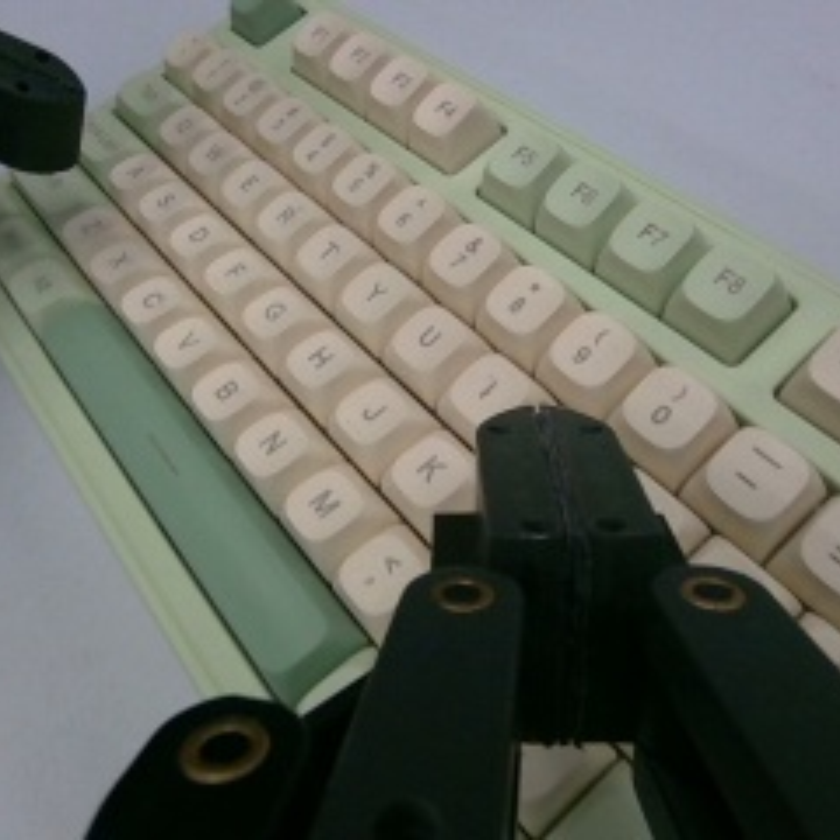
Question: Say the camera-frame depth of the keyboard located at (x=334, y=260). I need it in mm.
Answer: Its depth is about 176 mm.

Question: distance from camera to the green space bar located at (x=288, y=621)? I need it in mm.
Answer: The camera is 134 mm from the green space bar located at (x=288, y=621).

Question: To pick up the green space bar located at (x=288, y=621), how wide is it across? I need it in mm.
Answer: About 17 mm across.

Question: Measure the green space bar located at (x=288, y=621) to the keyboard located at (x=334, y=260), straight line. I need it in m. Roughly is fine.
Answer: Roughly 0.08 m.

